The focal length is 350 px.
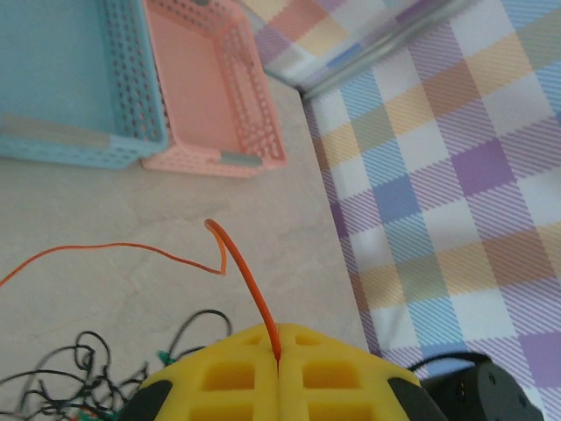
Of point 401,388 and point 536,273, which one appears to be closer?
point 401,388

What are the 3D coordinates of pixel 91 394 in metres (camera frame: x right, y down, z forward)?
(-0.165, 0.163, 0.305)

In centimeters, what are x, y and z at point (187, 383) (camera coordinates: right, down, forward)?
(-1.6, 3.1, 6.2)

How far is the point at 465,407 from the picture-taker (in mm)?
195

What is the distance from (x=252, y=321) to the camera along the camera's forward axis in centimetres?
48.2

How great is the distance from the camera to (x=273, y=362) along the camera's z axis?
0.069 metres

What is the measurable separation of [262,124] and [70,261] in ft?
1.129

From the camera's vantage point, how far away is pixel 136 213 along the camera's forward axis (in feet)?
1.305

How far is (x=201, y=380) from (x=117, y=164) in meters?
0.361

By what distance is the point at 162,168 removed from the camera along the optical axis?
17.27 inches

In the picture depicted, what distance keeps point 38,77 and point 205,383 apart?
1.344 feet

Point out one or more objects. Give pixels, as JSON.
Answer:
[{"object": "orange cable", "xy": [251, 289]}]

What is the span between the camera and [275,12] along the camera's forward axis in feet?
2.069

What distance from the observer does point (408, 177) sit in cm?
74.1

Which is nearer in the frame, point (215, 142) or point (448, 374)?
point (448, 374)

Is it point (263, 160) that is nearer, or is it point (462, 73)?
point (263, 160)

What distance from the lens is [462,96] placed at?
68.1 centimetres

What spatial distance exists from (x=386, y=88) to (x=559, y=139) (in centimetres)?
34.5
